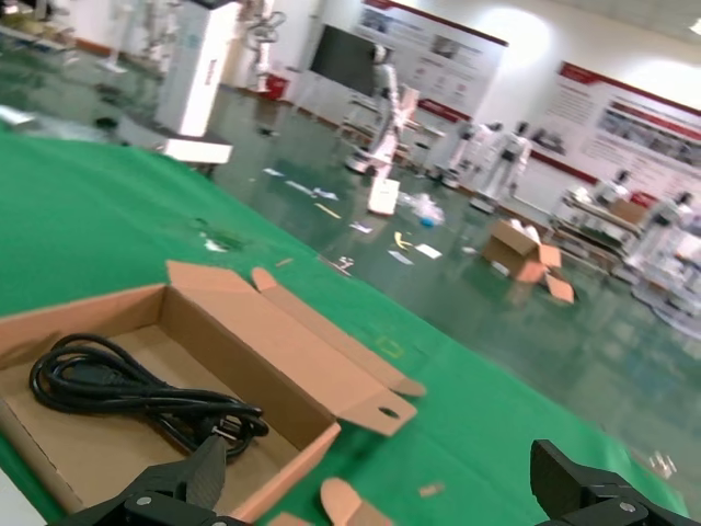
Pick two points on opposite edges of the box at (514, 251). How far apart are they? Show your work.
Real size ≈ 62.3 cm
Edges: (490, 239), (546, 269)
Size in the image = √((546 − 490)² + (269 − 239)²) = 64 px
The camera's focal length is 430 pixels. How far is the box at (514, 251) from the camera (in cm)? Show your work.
Distance = focal length × real size ÷ size in the image = 430 × 62.3 ÷ 64 = 418.6 cm
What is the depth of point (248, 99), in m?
6.406
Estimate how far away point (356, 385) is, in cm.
49.4
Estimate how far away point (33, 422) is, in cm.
32.1
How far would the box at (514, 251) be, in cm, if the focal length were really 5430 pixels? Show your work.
Distance = focal length × real size ÷ size in the image = 5430 × 62.3 ÷ 64 = 5285.8 cm
